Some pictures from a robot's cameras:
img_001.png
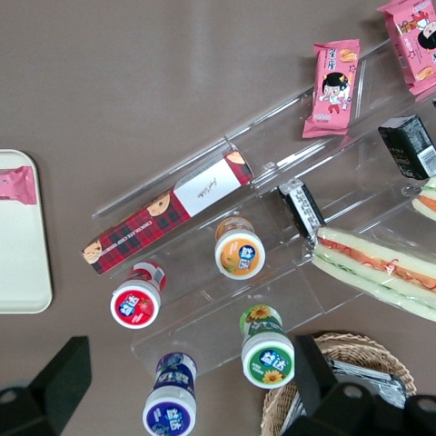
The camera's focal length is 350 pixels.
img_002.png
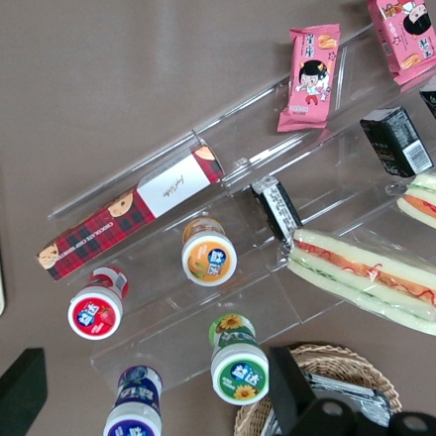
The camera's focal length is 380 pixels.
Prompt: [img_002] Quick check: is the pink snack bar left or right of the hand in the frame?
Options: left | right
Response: right

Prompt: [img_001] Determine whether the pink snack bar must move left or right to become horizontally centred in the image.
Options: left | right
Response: left

